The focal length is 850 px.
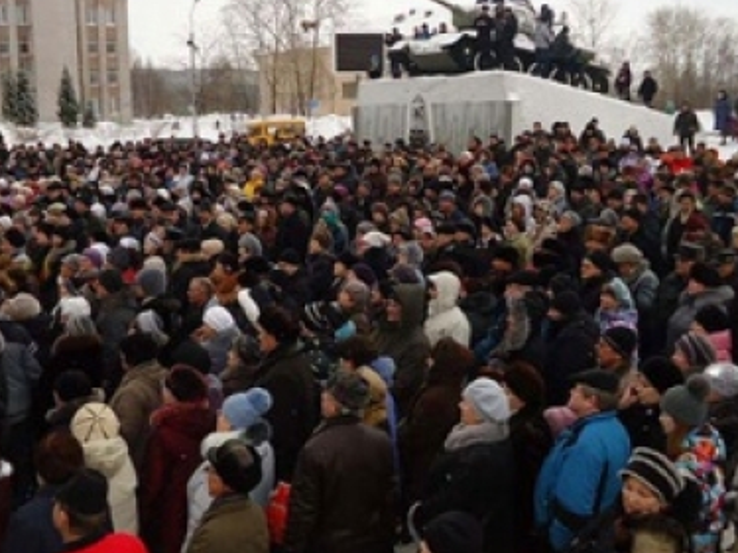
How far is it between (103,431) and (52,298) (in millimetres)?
4964

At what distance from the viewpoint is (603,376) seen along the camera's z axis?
455cm

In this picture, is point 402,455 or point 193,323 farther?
point 193,323

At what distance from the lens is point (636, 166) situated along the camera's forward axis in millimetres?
15296

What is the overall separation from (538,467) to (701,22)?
80433 mm

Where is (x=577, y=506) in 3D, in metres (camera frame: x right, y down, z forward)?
(1.04, 1.15, 4.42)

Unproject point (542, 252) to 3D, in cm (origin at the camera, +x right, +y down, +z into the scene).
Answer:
(169, -24, 845)

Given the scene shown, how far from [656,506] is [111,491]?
2.83 metres

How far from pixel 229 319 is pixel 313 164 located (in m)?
12.1

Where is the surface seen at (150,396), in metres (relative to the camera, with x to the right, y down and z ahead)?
(-1.43, 0.78, 5.48)

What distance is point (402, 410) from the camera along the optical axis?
21.5 feet

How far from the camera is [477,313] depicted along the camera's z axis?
750cm

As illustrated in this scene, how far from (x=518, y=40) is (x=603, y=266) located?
63.5 feet

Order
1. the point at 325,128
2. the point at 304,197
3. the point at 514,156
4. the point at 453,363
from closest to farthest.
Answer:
the point at 453,363, the point at 304,197, the point at 514,156, the point at 325,128

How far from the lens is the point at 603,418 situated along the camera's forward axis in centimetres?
451

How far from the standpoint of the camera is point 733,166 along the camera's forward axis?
14734mm

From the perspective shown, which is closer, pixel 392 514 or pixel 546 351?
pixel 392 514

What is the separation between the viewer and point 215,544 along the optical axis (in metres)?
3.87

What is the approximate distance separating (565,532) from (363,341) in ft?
5.32

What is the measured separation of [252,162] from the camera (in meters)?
20.7

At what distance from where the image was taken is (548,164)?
16.0 meters

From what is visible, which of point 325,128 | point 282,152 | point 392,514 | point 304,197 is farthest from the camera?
point 325,128

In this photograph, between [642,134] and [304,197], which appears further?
[642,134]
